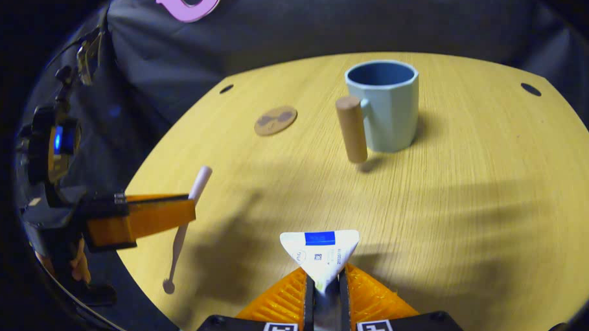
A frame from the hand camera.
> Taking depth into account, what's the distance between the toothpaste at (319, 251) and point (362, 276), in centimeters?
3.4 cm.
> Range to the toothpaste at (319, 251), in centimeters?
12.2 cm.
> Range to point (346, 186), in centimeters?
21.5 cm.
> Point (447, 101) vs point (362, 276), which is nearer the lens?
Point (362, 276).
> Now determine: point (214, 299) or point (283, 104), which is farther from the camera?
Point (283, 104).
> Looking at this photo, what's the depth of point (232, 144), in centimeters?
35.7 cm.
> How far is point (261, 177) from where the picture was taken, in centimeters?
27.1 cm.
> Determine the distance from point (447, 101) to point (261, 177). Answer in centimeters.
31.3 cm.
